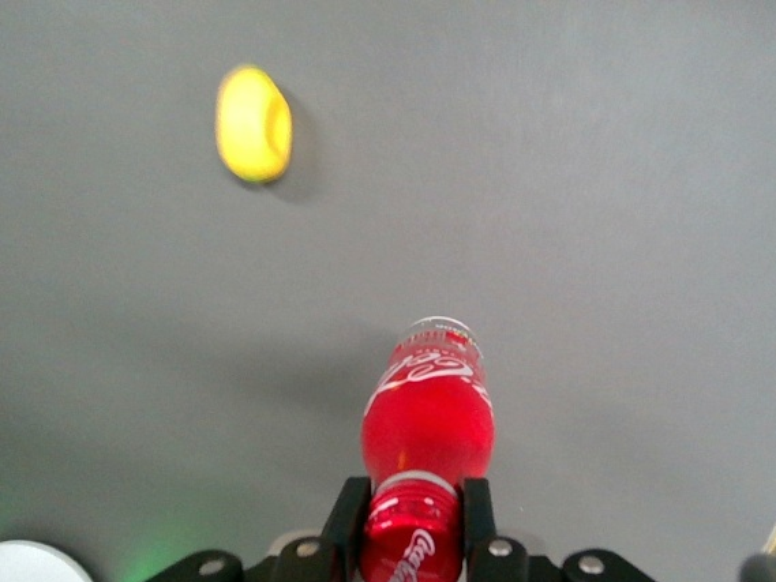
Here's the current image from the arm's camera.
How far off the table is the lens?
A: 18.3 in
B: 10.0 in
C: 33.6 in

A

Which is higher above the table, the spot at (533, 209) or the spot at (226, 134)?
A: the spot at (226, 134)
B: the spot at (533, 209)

A

